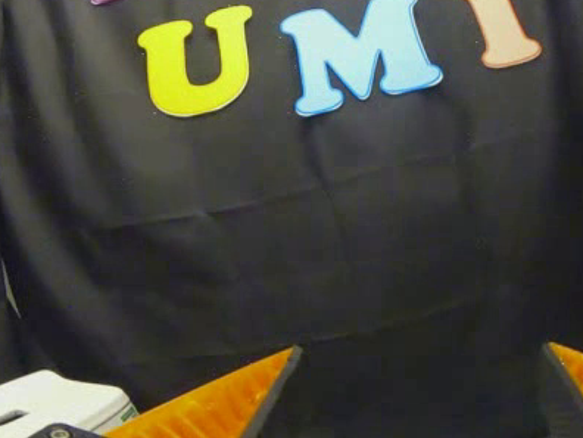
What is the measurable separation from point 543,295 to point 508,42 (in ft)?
2.44

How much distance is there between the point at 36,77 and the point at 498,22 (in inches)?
49.63

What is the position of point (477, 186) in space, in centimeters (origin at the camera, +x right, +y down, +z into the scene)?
(43.3, -8.2, 106.6)

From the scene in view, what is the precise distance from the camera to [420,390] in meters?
1.10

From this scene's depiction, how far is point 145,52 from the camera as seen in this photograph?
116.4cm

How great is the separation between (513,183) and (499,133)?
0.472ft

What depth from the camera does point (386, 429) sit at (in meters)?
1.12

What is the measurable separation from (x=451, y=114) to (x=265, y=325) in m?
0.72

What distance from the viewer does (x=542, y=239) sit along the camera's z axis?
105.6cm

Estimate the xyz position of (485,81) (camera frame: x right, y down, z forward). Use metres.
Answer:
(0.462, -0.380, 1.057)

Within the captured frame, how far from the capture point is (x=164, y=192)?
1.15 meters

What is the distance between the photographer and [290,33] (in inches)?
43.48

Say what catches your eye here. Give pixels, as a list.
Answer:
- tank [0,426]

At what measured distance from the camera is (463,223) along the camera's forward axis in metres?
1.07

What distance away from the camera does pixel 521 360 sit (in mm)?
1069
